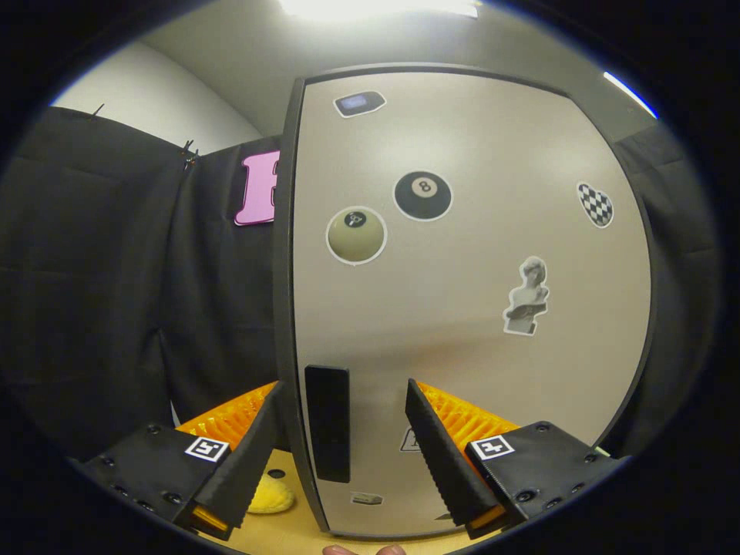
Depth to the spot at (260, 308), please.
Approx. 766 mm.
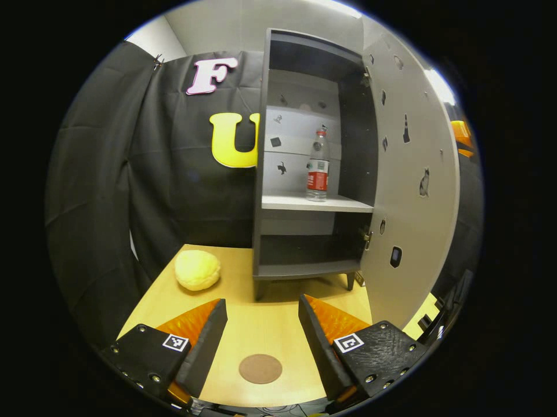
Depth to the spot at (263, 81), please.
Approx. 339 mm.
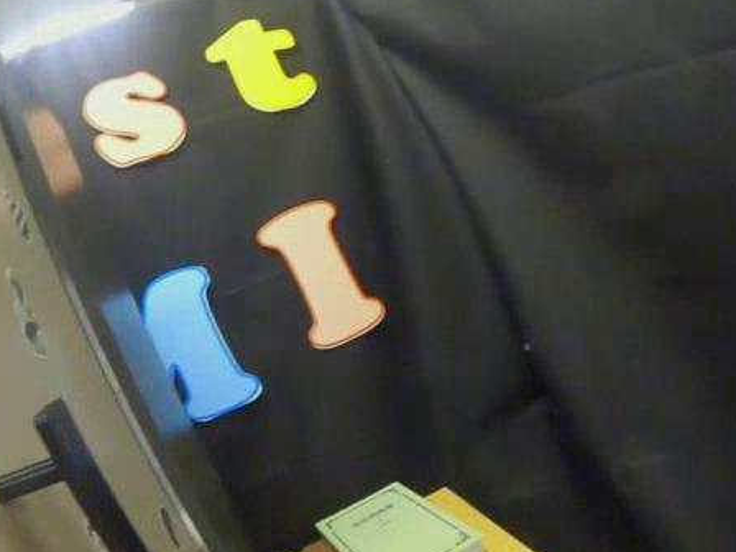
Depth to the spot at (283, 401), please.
Approx. 948 mm.
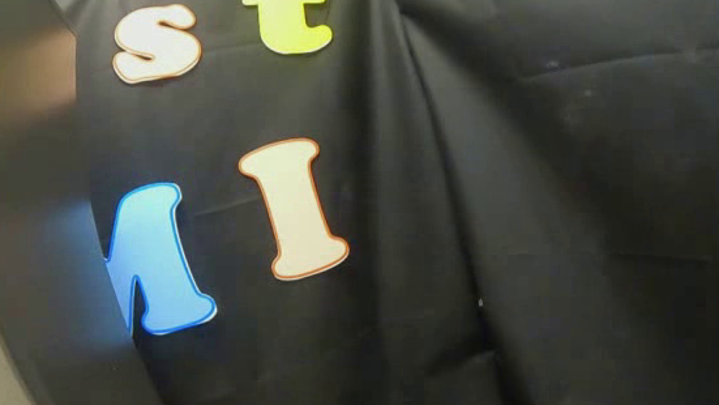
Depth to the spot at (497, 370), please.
Approx. 748 mm.
